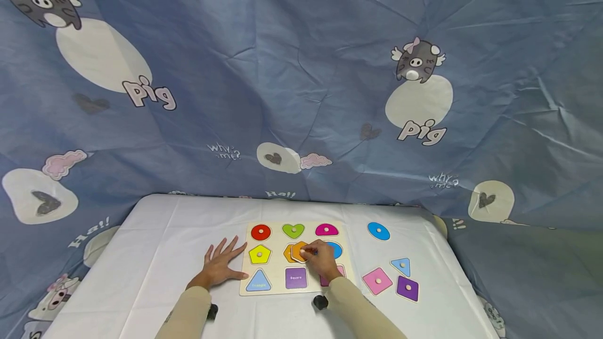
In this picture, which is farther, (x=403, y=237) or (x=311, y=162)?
(x=403, y=237)

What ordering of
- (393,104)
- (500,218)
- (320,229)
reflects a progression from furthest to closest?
(320,229)
(500,218)
(393,104)

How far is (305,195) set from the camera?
74.2 cm

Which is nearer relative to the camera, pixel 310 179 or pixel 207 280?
pixel 207 280

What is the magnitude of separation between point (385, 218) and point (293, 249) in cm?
34.8

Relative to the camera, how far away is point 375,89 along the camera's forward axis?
45.7 centimetres

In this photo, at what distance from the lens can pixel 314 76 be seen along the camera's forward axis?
43.4cm

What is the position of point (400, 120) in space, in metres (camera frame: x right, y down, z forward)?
(0.213, -0.125, 0.514)

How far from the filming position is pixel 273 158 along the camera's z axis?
1.943 ft

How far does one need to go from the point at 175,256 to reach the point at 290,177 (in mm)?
377

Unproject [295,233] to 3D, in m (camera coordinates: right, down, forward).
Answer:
(-0.035, 0.216, 0.680)

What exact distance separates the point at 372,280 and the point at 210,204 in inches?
21.49

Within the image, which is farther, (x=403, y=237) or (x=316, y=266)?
(x=403, y=237)

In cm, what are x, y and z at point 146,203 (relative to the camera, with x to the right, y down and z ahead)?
(-50.8, 11.9, 71.0)

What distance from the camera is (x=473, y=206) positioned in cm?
62.4

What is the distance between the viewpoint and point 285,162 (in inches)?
23.06

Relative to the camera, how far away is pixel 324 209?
783 millimetres

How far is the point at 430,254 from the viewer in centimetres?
68.9

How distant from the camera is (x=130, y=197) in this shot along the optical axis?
665 millimetres

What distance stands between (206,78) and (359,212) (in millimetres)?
643

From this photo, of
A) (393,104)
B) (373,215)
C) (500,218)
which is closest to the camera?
(393,104)

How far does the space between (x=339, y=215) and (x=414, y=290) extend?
30.7 cm

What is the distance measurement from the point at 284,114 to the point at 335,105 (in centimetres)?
11.3
